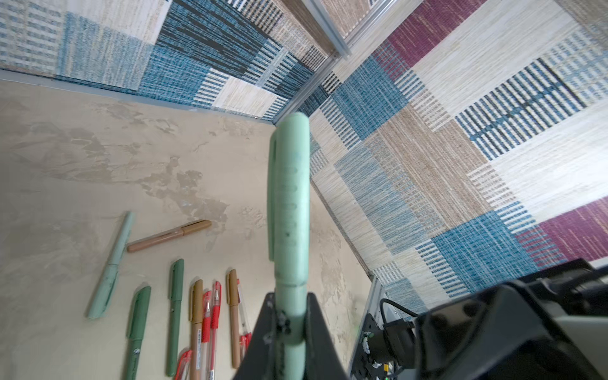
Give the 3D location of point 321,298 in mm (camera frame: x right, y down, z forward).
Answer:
(77, 277, 547)

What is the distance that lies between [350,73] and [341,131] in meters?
0.20

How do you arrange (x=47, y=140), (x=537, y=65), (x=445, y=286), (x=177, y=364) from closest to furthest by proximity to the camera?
(x=177, y=364) → (x=47, y=140) → (x=537, y=65) → (x=445, y=286)

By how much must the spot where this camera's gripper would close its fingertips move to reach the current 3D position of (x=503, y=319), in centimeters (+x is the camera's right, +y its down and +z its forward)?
(11.5, 1.8, 2.1)

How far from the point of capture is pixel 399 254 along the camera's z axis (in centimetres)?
79.2

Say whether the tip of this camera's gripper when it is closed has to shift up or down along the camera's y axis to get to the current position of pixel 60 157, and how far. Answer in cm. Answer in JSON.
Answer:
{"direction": "up", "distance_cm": 8.5}

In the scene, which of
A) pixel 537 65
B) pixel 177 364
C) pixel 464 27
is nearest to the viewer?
pixel 177 364

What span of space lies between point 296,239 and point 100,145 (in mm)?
433

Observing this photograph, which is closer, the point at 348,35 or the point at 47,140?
the point at 47,140

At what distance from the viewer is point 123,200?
0.34m

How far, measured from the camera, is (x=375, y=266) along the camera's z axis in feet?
2.77

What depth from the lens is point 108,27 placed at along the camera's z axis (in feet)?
1.21

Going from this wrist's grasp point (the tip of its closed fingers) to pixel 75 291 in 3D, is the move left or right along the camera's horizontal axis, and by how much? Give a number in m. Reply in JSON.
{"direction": "left", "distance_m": 0.253}

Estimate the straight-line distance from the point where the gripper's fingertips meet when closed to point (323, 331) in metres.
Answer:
0.03

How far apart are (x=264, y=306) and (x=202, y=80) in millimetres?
625

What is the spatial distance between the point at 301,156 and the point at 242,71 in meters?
0.65

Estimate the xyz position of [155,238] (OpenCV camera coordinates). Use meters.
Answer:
(-0.216, 0.081, 0.337)

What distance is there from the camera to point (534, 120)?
22.61 inches

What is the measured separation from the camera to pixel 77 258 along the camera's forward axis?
265 mm

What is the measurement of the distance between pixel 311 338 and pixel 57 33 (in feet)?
1.76

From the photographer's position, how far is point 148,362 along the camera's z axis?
26.3cm

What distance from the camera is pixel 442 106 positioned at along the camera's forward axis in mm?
673

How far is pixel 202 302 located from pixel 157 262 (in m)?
0.09

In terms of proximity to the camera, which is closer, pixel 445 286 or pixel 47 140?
pixel 47 140

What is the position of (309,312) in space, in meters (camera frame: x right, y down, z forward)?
(0.006, 0.043, 0.076)

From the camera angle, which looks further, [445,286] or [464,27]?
[445,286]

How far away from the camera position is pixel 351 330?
22.31 inches
